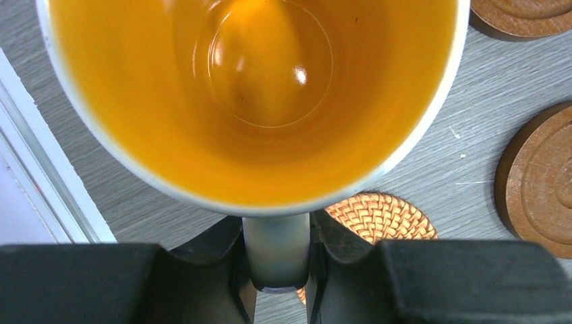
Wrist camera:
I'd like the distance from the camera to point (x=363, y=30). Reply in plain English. Its depth is about 11.0 cm.
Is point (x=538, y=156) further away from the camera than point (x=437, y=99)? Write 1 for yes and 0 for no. 1
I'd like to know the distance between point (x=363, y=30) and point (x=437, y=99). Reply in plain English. 6.0 cm or so.
